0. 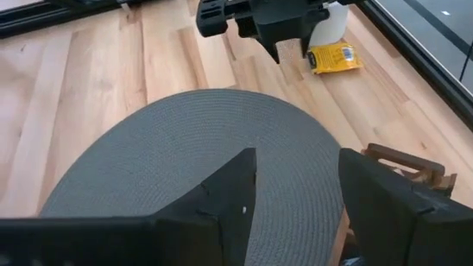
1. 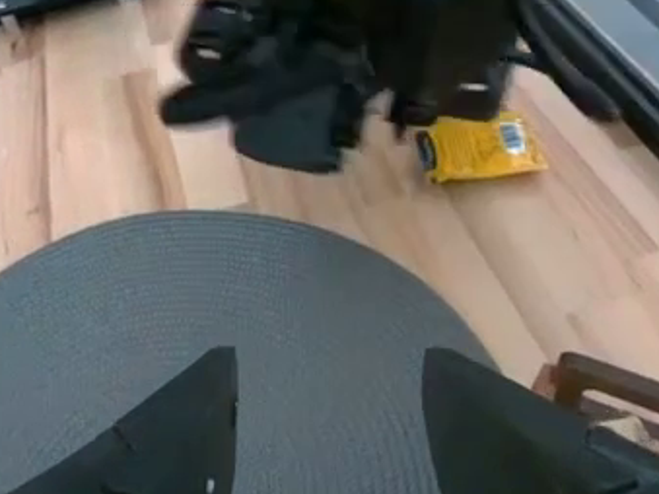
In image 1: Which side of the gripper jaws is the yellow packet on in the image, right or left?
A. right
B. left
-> A. right
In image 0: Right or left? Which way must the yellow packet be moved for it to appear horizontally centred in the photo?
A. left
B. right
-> A. left
